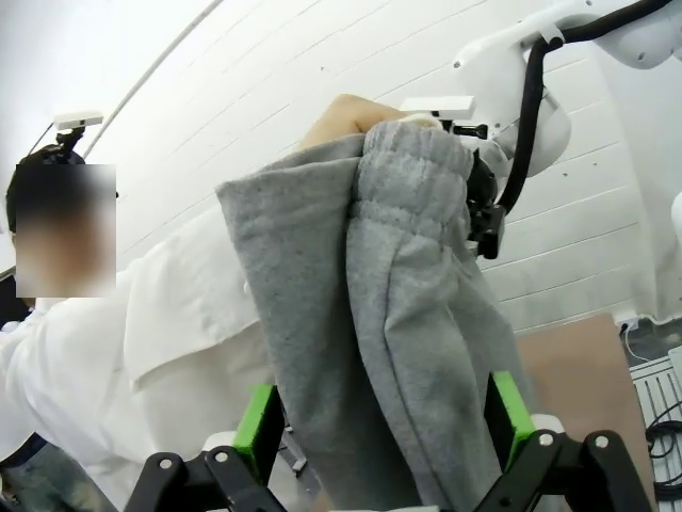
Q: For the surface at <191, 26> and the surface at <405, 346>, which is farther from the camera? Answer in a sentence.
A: It would be the surface at <191, 26>.
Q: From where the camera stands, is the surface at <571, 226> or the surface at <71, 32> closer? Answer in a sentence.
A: Pretty sure it's the surface at <571, 226>.
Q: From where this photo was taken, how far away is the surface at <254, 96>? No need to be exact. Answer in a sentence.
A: It's about 6 feet away.
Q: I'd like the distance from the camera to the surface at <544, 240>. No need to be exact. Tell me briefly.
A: 5 feet or so.
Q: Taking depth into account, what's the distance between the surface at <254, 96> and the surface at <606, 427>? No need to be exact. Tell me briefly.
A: Estimated: 7 feet.
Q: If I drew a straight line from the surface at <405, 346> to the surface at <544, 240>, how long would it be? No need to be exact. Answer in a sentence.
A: They're about 6 feet apart.
